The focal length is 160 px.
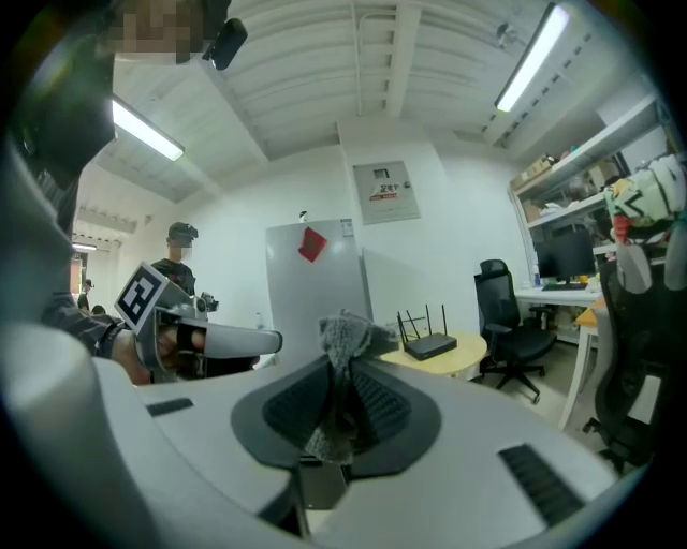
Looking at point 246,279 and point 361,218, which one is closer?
point 361,218

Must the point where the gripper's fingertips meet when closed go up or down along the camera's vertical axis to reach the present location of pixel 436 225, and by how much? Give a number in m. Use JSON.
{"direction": "up", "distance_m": 0.436}

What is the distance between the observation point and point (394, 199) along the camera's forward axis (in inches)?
49.43

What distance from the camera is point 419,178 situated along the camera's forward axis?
49.45 inches

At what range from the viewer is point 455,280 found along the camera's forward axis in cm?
116.4

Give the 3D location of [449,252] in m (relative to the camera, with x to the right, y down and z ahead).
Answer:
(0.863, -0.158, 1.186)

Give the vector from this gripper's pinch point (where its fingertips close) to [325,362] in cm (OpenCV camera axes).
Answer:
(-0.4, 0.1, -1.9)

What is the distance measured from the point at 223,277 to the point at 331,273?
1445 mm

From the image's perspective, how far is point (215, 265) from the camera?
1592 mm

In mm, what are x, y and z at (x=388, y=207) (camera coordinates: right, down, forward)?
(363, -530, 1255)

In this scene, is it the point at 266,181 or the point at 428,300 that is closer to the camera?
the point at 428,300

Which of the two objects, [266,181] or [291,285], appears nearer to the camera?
[291,285]

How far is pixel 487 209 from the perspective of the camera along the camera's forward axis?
1.397 meters

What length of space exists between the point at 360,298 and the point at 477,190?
1.872m

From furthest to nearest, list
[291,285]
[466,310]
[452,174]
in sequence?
[452,174]
[466,310]
[291,285]

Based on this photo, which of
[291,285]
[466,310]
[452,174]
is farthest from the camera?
[452,174]

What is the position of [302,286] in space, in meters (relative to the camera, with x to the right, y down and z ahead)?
(-0.224, 0.081, 0.855)

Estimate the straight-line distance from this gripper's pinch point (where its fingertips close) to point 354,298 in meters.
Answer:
0.792

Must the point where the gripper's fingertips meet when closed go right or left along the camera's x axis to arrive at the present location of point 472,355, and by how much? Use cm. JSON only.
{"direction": "right", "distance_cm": 60.9}

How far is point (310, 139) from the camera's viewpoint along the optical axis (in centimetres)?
163.0

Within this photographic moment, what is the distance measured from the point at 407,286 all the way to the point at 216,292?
1985 mm

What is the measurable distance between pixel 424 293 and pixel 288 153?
6.893ft

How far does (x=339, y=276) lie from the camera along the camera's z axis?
2.920 feet

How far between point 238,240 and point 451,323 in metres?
2.209

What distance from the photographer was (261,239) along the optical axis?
5.119ft

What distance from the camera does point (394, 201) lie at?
1.255m

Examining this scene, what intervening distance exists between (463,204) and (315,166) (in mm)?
1654
